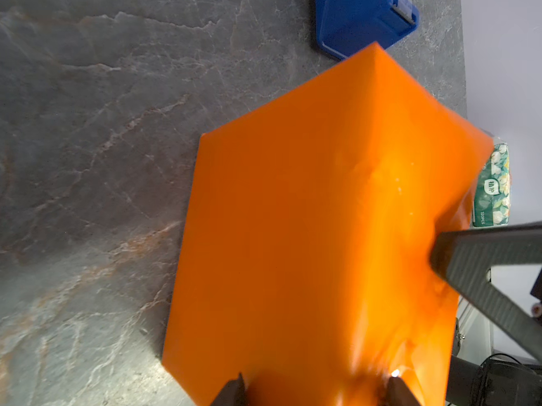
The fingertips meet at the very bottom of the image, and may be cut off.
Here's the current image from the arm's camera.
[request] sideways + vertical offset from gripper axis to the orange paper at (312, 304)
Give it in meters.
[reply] right: 0.00 meters / up: 0.03 meters
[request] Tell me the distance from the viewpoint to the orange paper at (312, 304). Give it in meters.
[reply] 0.09 meters
